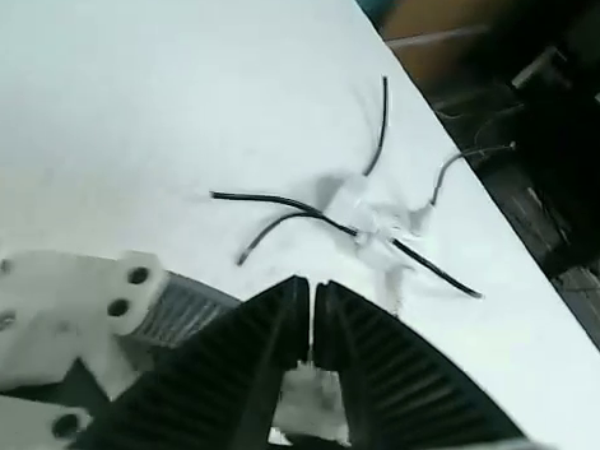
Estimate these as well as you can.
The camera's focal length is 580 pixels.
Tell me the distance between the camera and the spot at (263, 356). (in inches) 3.9
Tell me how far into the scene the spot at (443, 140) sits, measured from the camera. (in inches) 22.9
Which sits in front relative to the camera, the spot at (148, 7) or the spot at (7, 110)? spot at (7, 110)
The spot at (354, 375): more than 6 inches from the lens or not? no
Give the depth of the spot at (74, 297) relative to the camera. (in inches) 6.7
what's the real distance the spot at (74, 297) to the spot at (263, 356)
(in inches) 3.5
